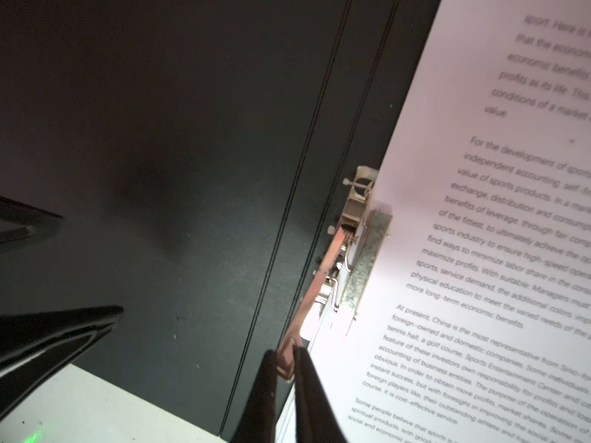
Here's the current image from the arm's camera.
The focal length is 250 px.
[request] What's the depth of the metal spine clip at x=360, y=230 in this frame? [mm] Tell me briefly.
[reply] Roughly 131 mm.
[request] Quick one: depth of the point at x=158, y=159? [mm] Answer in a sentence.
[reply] I'd say 142 mm.
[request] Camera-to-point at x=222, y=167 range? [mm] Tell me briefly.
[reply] Approximately 137 mm.
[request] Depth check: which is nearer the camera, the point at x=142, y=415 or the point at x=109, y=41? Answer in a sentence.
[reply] It looks like the point at x=109, y=41 is nearer.
